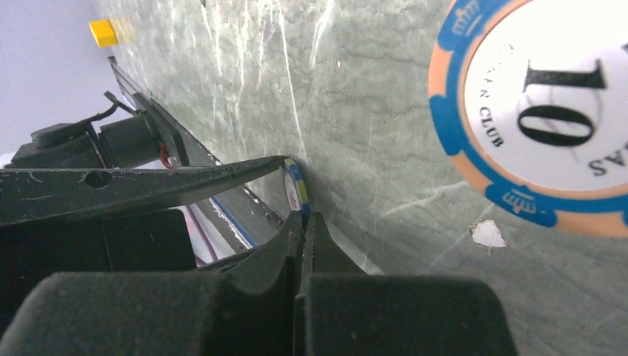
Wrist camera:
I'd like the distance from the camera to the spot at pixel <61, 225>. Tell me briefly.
Somewhere near 135 millimetres.

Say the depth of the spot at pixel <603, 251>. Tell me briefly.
Somewhere near 65 millimetres.

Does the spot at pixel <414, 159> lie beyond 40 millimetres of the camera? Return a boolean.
true

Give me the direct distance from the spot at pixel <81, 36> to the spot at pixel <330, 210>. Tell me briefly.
Best guess: 654 millimetres.

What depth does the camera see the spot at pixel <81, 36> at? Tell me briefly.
The spot at pixel <81, 36> sits about 566 millimetres away.

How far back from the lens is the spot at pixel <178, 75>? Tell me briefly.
270 millimetres, roughly.

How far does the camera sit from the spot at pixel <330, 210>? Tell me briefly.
Approximately 150 millimetres.

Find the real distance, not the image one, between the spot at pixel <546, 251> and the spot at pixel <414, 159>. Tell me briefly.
Somewhere around 40 millimetres.

